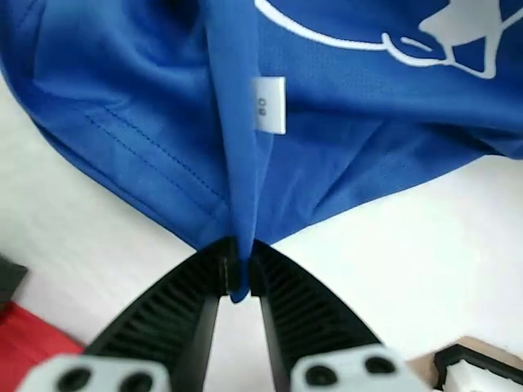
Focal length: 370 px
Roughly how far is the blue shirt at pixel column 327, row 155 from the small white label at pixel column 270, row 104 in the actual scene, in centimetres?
~3.5 cm

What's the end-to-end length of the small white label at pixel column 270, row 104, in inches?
~0.8 in

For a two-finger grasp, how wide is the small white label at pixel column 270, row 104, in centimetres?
~1.1 cm

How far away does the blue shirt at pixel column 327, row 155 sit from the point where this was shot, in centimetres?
~15.7 cm

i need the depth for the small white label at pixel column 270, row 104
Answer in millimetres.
~139 mm

